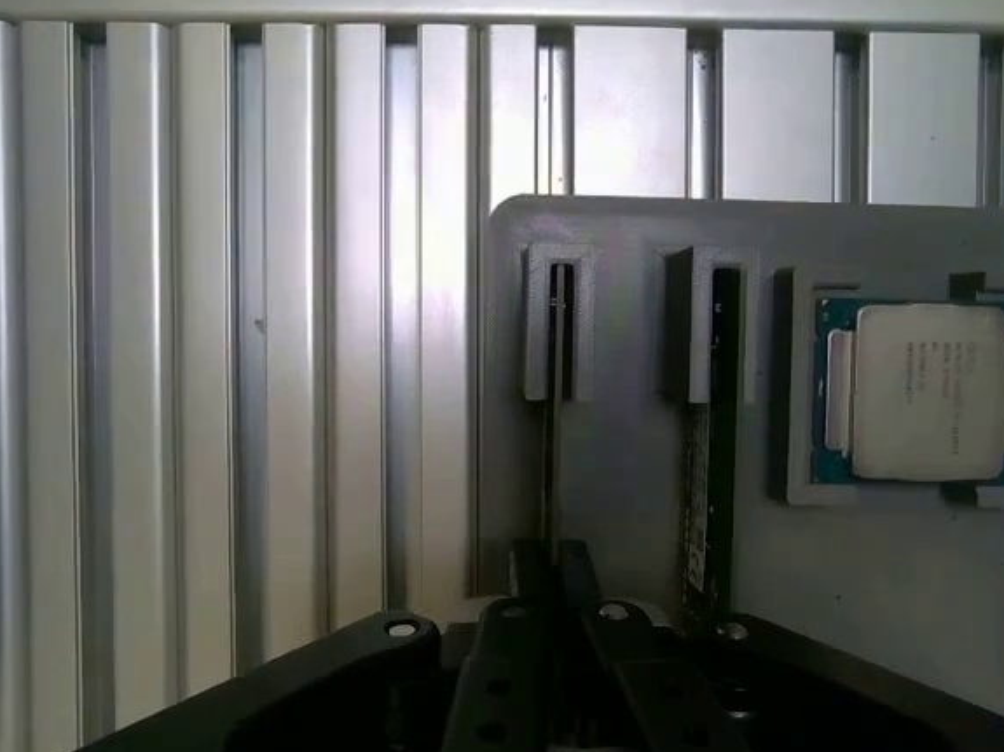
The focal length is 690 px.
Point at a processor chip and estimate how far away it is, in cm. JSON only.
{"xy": [926, 386], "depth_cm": 16.3}
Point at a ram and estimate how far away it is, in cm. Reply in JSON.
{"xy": [549, 431], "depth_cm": 16.7}
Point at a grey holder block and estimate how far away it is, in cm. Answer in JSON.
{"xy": [639, 484], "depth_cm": 17.5}
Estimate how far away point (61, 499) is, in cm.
17.7
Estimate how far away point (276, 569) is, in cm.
17.9
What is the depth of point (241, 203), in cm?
17.9
